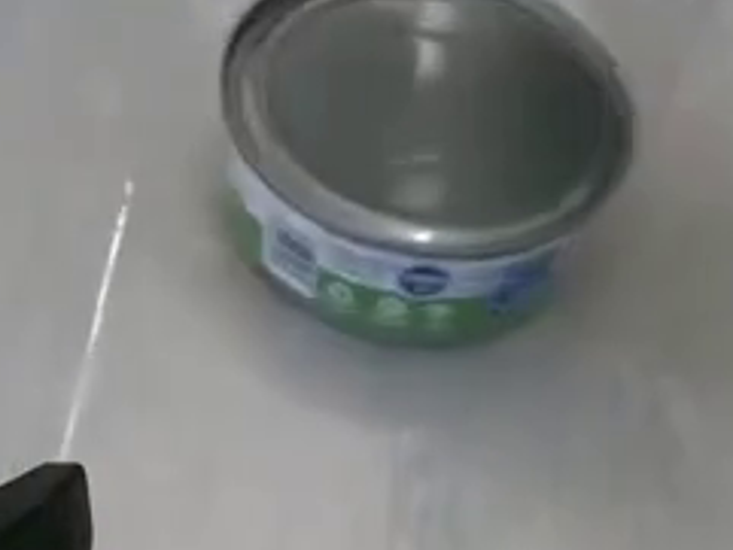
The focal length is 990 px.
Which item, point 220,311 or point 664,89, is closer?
point 220,311

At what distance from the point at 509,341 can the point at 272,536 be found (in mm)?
68

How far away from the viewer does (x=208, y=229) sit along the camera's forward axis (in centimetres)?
22.0

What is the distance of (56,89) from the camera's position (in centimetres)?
23.9

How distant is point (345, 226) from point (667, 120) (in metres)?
0.124

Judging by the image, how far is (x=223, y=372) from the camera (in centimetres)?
19.9

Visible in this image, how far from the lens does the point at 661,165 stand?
0.831ft

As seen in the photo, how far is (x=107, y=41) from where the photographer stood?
252mm

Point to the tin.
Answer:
[427,138]

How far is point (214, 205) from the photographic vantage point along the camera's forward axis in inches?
8.84

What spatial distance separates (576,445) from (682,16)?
0.152 meters

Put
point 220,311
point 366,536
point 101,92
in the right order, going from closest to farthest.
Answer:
point 366,536 < point 220,311 < point 101,92

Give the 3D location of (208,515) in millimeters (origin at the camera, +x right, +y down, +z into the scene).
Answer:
(-29, 45, 180)

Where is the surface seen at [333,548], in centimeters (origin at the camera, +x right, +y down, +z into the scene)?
(-0.6, 5.1, 18.0)

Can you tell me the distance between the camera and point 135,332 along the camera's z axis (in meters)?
0.202

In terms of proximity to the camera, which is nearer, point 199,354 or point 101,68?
point 199,354

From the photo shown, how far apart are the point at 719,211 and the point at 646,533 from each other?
9.3 centimetres

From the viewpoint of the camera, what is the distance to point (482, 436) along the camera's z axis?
198 mm
